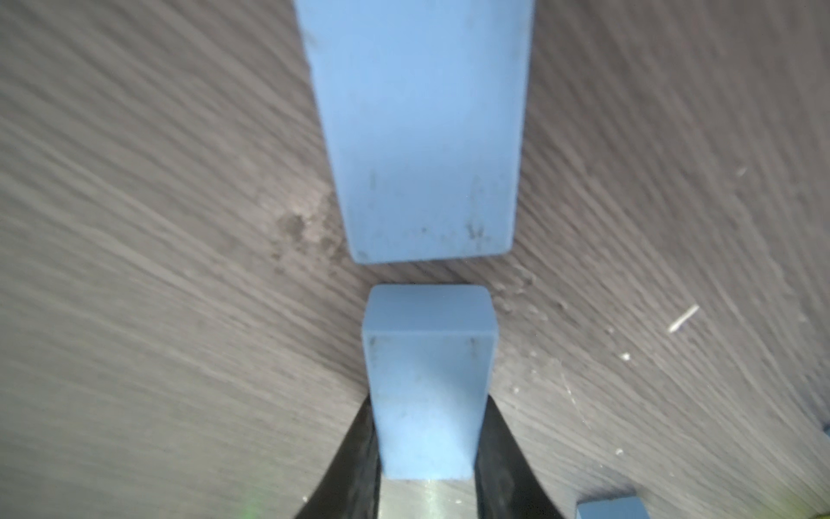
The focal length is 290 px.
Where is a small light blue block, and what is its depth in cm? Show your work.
Location: (433, 318)
Edge pixels: (369, 381), (489, 382)
Span in the image = √((489 - 369)² + (382 - 381)²) = 120 px
Physical span ≈ 2.8 cm
Distance from the camera = focal length × physical span / span in the image = 290 × 2.8 / 120 = 6.8 cm
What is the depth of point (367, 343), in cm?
6.3
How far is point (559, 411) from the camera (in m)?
0.101
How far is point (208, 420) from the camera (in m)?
0.097
